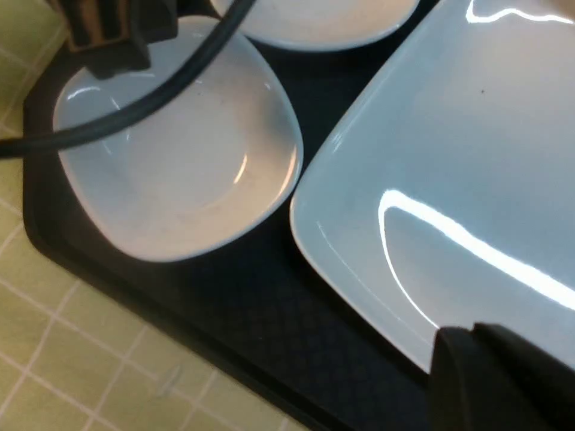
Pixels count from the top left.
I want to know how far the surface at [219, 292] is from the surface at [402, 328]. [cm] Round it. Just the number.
11

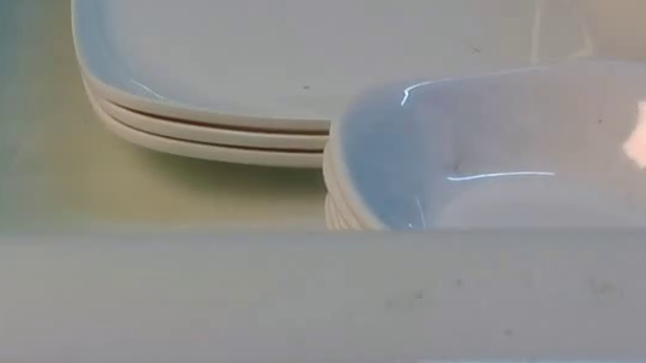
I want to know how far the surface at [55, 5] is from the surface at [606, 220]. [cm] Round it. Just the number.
31

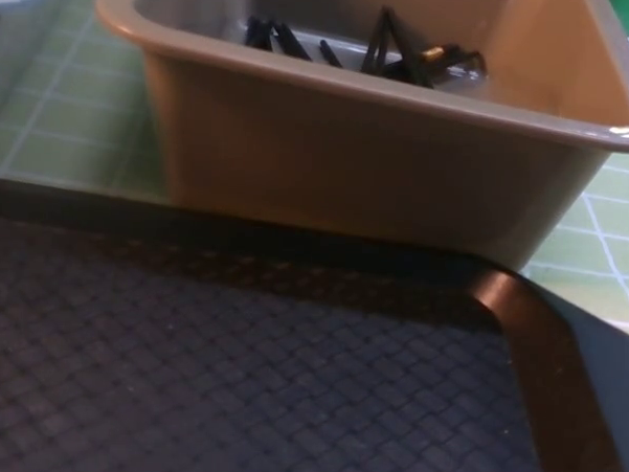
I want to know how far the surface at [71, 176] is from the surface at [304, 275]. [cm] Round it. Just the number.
12

